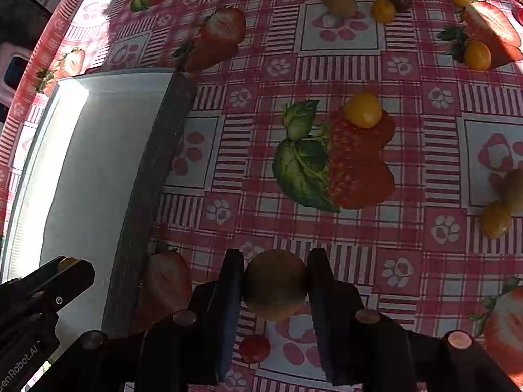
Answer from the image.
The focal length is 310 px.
From the camera's view, which of left or right makes the statement 'the brownish-green fruit at <274, 283> lies to the ___ of the small fruit at <363, 110>' true?
A. right B. left
B.

If an ultrasonic sensor beside the lens pinged both, which echo would return last: the brownish-green fruit at <274, 283> or the small fruit at <363, 110>?
A. the small fruit B. the brownish-green fruit
A.

After a horizontal mirror of the image, is the small fruit at <363, 110> found to the right or left of the brownish-green fruit at <274, 283>?
A. right B. left
B.

If the brownish-green fruit at <274, 283> were perfectly sharp in this shot, would any blur on the small fruit at <363, 110> come from it being in front of the focus or behind the focus?
A. behind the focus B. in front of the focus
A.

